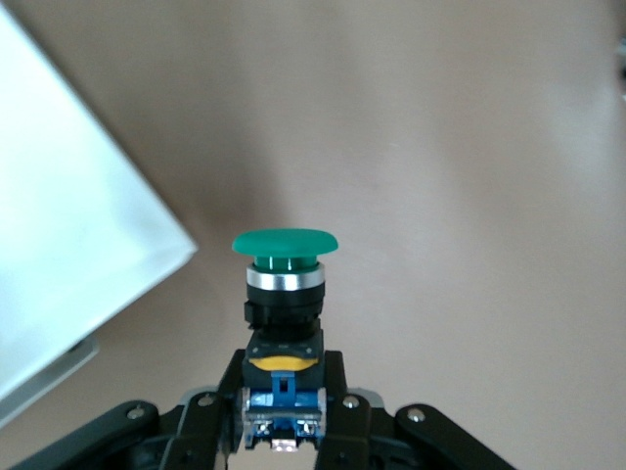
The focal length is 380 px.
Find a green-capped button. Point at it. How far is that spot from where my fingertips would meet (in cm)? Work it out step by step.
Where the fingertips would meet: pixel (290, 374), depth ≈ 16.4 cm
Green-capped button: pixel (281, 250), depth ≈ 13.4 cm
Forward = object depth - fingertip depth = 13.4 - 16.4 = -3.0 cm
Right of the fingertips ≈ -0.1 cm
Down from the fingertips ≈ -5.5 cm
Distance = √(forward² + right² + down²) = √((-3.0)² + (-0.1)² + (-5.5)²) = 6.3 cm
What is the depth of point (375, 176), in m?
0.356
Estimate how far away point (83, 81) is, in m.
0.335
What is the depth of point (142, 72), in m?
0.336
